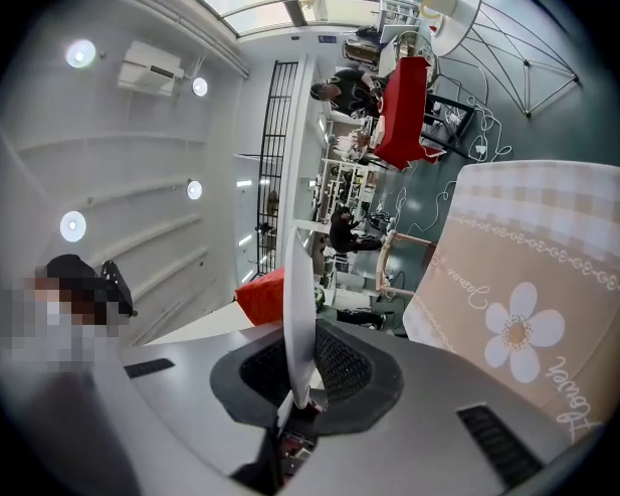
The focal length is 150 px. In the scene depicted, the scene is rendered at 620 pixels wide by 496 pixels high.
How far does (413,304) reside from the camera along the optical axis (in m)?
0.505

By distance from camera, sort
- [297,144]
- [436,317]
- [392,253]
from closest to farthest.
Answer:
[436,317], [392,253], [297,144]

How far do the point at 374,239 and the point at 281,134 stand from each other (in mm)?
4031

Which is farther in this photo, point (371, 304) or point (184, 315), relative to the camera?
point (184, 315)

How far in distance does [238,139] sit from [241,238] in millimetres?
4398

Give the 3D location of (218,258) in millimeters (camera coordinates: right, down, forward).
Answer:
(-4142, 461, 6358)

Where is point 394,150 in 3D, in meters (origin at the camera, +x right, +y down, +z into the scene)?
(0.675, -0.780, 1.012)

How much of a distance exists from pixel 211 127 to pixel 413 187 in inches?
249.94

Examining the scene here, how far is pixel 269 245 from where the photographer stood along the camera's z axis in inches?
227.58

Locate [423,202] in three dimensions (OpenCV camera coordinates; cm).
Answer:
(131.7, -52.3, 150.1)

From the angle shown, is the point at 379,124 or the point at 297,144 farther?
the point at 297,144

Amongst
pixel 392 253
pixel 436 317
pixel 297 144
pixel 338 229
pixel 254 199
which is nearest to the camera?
pixel 436 317

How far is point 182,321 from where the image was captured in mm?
5110

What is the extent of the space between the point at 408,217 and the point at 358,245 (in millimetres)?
1025

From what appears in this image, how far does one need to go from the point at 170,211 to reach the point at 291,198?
4.167 m

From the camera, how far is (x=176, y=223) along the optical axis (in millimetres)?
4305

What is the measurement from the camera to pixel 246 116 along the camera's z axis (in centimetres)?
396.3

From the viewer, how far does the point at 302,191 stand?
17.268 ft

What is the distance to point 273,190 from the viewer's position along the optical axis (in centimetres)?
501.5

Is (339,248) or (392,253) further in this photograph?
(339,248)

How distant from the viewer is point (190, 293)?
5.475m

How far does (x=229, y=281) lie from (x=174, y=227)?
11.946ft

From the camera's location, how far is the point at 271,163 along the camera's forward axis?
4.473 m
